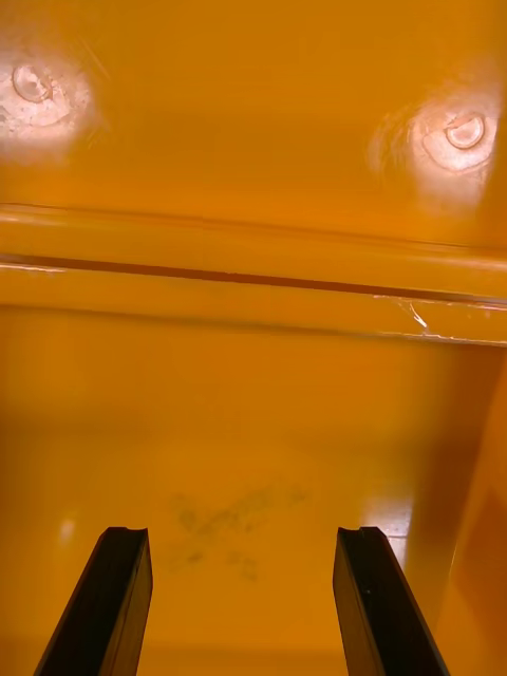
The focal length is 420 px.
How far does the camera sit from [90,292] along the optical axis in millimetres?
149

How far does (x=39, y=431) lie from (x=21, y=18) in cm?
20.0

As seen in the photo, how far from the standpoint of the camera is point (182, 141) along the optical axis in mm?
198

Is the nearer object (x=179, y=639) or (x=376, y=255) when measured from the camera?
(x=376, y=255)

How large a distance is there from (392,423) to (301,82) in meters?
0.183

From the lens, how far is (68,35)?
186mm

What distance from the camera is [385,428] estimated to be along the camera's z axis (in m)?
0.237

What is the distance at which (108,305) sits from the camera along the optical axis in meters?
0.151

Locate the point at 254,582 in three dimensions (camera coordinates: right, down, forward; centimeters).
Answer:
(0.6, 15.3, 25.8)

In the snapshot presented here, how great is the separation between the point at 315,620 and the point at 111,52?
340 millimetres

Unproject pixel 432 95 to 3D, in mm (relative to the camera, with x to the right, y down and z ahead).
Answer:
(90, -116, 197)

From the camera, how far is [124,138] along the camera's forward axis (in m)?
0.197

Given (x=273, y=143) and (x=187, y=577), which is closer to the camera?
(x=273, y=143)

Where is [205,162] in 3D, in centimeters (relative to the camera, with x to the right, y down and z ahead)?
(-1.9, -8.5, 20.1)

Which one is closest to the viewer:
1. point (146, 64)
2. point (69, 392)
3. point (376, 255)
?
point (376, 255)

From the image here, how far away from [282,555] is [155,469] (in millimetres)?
95

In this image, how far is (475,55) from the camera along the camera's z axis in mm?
194

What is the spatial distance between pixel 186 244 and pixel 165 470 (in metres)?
0.144

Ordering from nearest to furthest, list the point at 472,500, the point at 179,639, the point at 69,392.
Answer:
the point at 69,392, the point at 472,500, the point at 179,639

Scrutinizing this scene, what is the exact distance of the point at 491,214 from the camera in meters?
0.211

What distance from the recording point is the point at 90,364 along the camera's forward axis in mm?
222

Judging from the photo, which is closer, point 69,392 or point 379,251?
point 379,251

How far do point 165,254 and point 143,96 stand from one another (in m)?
0.097
